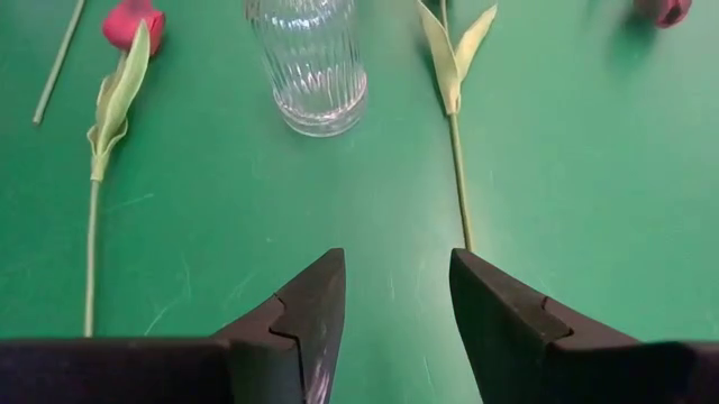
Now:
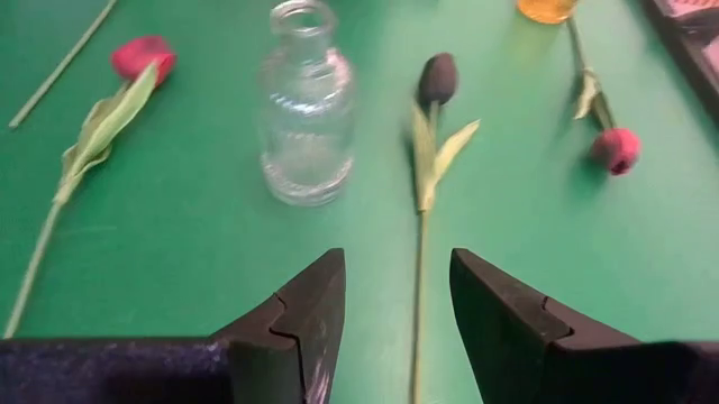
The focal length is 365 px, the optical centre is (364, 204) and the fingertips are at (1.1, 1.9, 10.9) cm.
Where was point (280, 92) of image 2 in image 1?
[272, 9]
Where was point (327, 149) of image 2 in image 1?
[337, 65]
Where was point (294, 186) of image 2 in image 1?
[313, 116]
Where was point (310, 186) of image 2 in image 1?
[329, 113]
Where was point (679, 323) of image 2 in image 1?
out of view
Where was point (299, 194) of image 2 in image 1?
[320, 124]
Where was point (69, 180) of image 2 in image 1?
[98, 159]
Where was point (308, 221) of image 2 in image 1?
[335, 149]
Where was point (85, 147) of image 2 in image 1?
[104, 125]
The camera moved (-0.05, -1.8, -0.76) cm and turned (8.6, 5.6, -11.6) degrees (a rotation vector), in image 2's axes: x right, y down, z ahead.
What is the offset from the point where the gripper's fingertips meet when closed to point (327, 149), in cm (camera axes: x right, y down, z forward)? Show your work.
Match in image 1: (337, 65)
Lens distortion: small
Corrected for the turn = (337, 65) rotated by (-8.6, -5.6, 11.6) degrees = (325, 118)
Parallax in y = 118 − 149 = -31 px
Pixels from centre = 118 − 204 = -86 px
Depth = (focal length × move down − pixels from centre × move ahead) ÷ parallax = (365 × (-1.8) − (-86) × (-0.76)) ÷ (-31) = (-657 − 65.36) ÷ (-31) = -722.36 ÷ (-31) = 23.3 cm
Right of the camera = (x − centre x) × depth ÷ focal length = (327 − 364) × 23.3 ÷ 365 = -2.4 cm
Down from the camera = (y − centre y) × depth ÷ focal length = (149 − 204) × 23.3 ÷ 365 = -3.5 cm
Offset = (right, down, depth) − fingertips = (-2.4, -3.5, 23.3) − (1.1, 1.9, 10.9) = (-3.5, -5.4, 12.4) cm
Between the fingers? no
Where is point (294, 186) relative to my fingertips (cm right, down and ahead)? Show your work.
Match in image 1: (313, 116)
Lens distortion: small
Corrected for the turn = (313, 116) rotated by (-8.6, -5.6, 11.6) degrees = (291, 159)
Parallax in y = 159 − 186 = -27 px
Pixels from centre = 159 − 204 = -45 px
Depth = (focal length × move down − pixels from centre × move ahead) ÷ parallax = (365 × (-1.8) − (-45) × (-0.76)) ÷ (-27) = (-657 − 34.2) ÷ (-27) = -691.2 ÷ (-27) = 25.6 cm
Right of the camera = (x − centre x) × depth ÷ focal length = (294 − 364) × 25.6 ÷ 365 = -4.9 cm
Down from the camera = (y − centre y) × depth ÷ focal length = (186 − 204) × 25.6 ÷ 365 = -1.3 cm
Offset = (right, down, depth) − fingertips = (-4.9, -1.3, 25.6) − (1.1, 1.9, 10.9) = (-6.0, -3.2, 14.7) cm
Between the fingers? no
